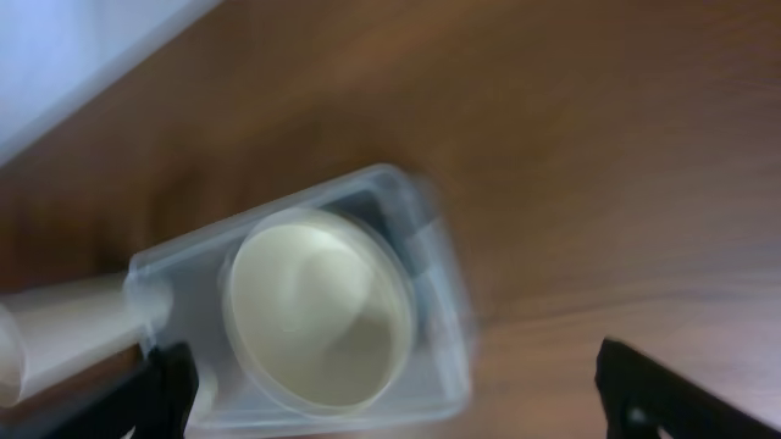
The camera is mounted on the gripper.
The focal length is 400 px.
<question>Tell the distance of the fingers tips to the container at pixel (375, 196).</question>
<answer>Approx. 300 millimeters.</answer>
